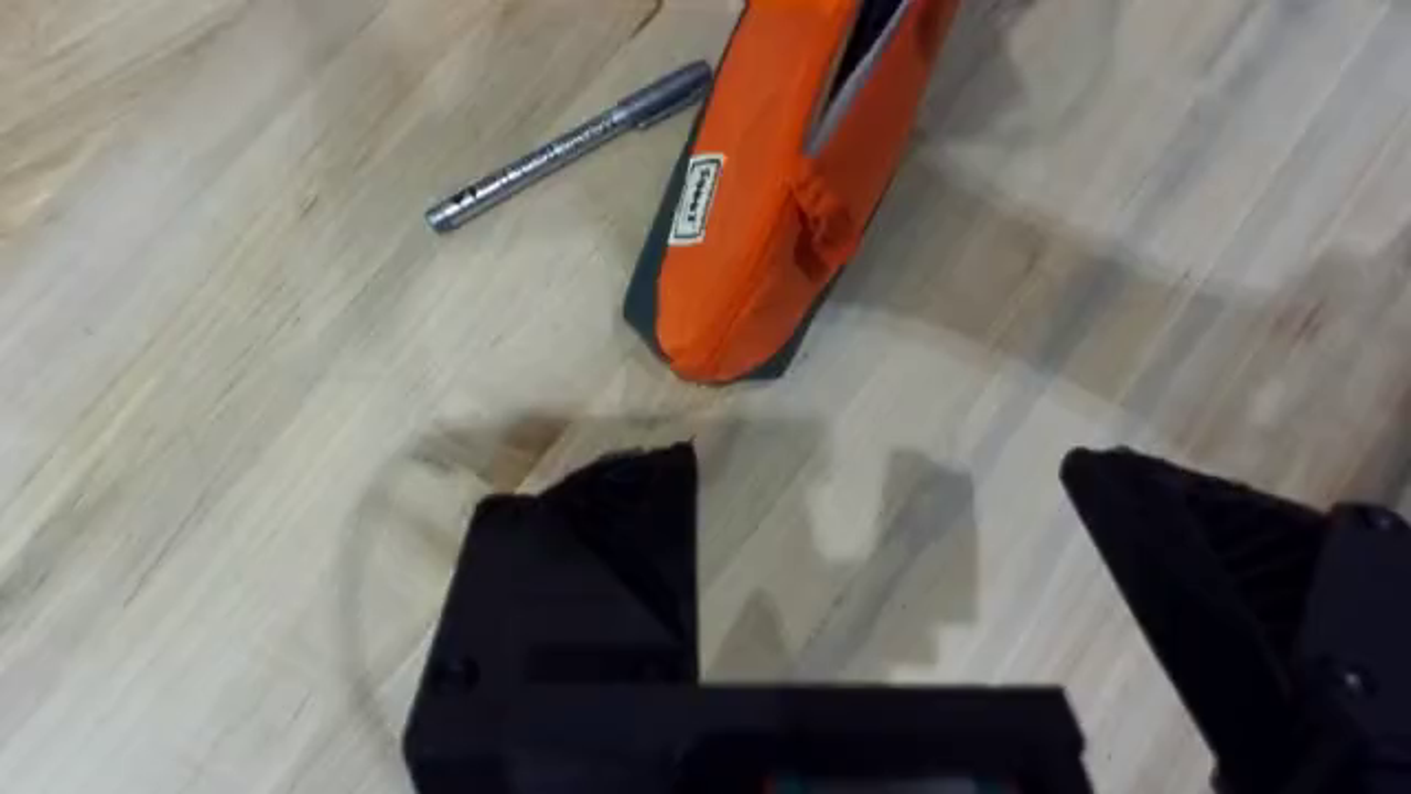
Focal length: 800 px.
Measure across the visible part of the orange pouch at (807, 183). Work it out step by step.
Real size ≈ 8.2 cm
Edge pixels: (690, 135), (873, 211)
Size in the image = √((873 − 690)² + (211 − 135)²) = 198 px
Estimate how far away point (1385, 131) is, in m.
0.404
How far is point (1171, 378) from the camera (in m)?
0.377
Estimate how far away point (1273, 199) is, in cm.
39.3
